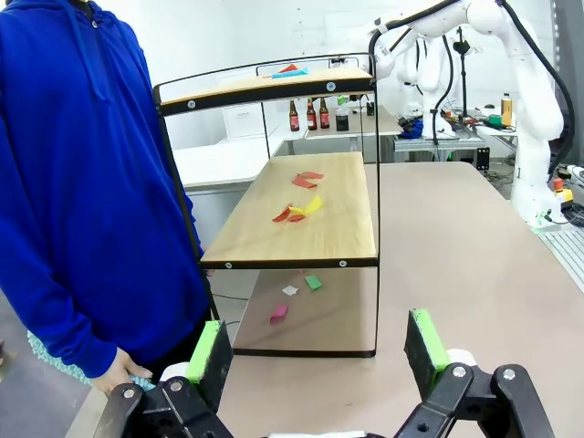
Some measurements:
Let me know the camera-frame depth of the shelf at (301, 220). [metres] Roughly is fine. Depth: 0.42 m.
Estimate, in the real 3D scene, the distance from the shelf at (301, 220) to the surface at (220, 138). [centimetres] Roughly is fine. roughly 229 cm
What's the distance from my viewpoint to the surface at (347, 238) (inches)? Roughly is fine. The depth is 15 in.
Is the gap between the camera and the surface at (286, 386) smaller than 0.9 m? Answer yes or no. Yes.
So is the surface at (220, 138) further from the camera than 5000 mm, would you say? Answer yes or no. No.
